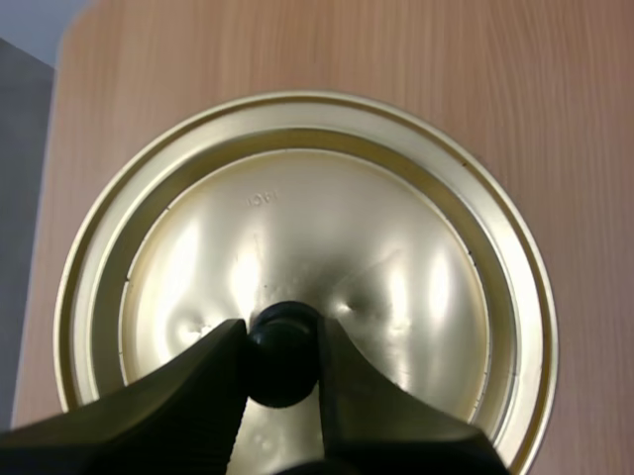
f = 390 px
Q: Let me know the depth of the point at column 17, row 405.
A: Somewhere near 28.7 centimetres.
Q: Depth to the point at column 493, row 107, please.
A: I'd say 23.8 centimetres.
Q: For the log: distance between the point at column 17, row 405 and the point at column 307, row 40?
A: Around 34.4 centimetres, point to point.
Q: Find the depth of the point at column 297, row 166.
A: I'd estimate 15.7 centimetres.
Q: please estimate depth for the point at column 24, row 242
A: The point at column 24, row 242 sits about 122.8 centimetres away.
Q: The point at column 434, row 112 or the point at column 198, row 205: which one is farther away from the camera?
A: The point at column 434, row 112 is the farther one.
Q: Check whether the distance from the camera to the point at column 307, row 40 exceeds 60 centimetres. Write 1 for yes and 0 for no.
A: 0
